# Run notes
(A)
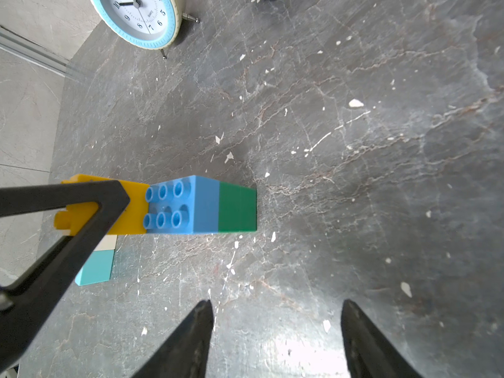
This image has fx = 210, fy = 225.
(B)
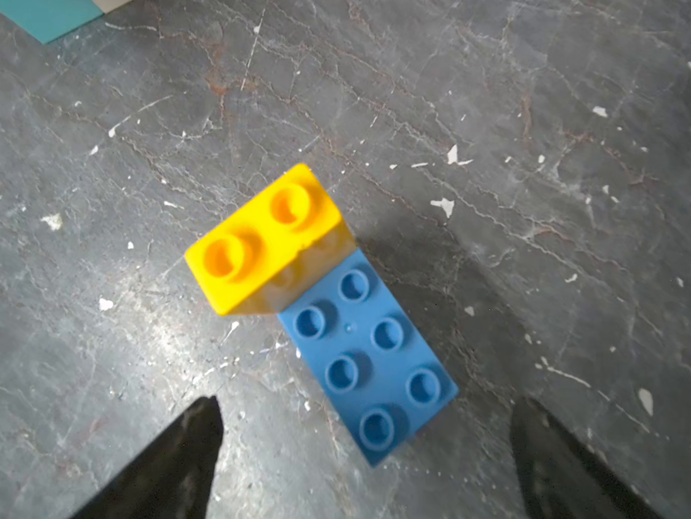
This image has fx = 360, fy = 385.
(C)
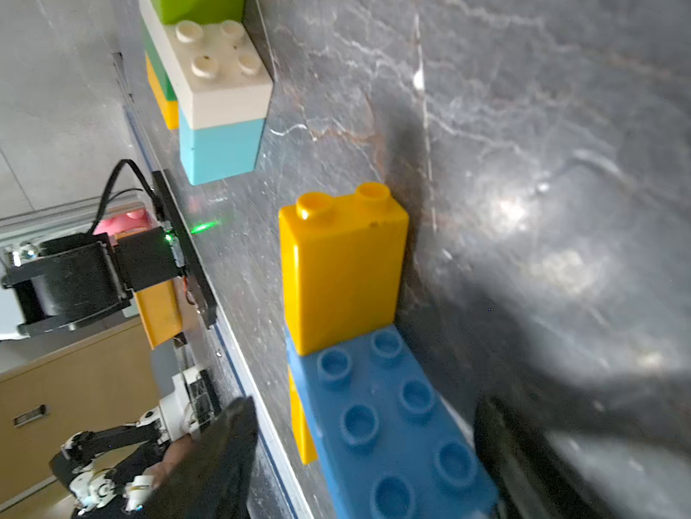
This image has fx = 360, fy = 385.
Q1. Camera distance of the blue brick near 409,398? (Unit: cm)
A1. 9.5

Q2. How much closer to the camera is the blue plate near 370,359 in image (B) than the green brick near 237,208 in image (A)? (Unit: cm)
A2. 5.0

